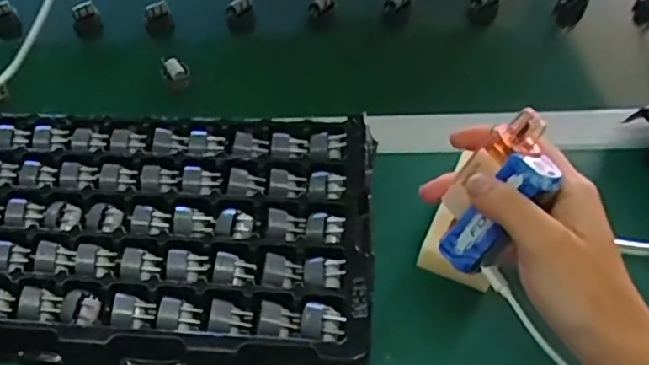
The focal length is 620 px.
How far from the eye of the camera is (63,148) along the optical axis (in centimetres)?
47.9

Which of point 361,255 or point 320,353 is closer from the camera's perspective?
point 320,353

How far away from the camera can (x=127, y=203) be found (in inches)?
17.66

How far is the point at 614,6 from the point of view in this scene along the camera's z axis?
89.1 cm

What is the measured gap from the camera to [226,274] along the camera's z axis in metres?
0.419

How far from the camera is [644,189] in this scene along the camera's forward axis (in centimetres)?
51.5

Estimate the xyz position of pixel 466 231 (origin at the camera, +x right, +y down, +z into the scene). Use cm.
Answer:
(8.3, 3.0, 38.5)

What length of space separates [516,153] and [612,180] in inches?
7.98

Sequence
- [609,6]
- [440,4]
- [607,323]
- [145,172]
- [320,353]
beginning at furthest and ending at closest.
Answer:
[440,4] > [609,6] > [145,172] > [320,353] > [607,323]

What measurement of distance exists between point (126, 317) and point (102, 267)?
0.046 m

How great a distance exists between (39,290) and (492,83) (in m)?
0.785

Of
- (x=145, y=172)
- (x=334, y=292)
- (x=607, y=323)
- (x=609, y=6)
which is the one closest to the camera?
(x=607, y=323)

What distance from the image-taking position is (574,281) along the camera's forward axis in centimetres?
33.7

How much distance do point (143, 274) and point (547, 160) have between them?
265 millimetres

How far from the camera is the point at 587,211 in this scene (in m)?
0.361

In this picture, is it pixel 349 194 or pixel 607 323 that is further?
pixel 349 194

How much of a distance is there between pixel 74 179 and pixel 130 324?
137 millimetres

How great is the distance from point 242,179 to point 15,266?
178 mm

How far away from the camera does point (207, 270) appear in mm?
421

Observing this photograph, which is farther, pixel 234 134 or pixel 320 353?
pixel 234 134

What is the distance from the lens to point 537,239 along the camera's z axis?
34.3 cm

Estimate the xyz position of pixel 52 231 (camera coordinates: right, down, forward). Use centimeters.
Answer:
(-19.8, 3.5, 42.5)

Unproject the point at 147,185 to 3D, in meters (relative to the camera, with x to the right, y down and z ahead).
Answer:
(-0.137, 0.002, 0.464)
